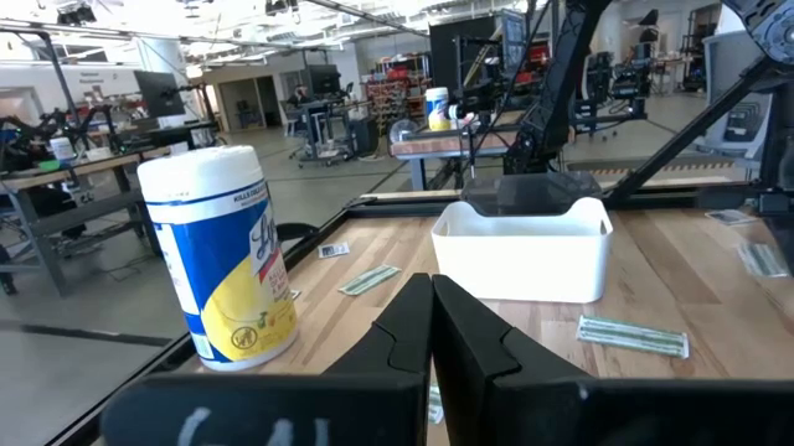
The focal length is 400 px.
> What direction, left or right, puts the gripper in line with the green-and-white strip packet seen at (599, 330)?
right
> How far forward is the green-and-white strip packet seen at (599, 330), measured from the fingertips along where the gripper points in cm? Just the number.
23.0
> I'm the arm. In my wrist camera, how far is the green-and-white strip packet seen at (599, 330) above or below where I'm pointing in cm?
down: 16.9
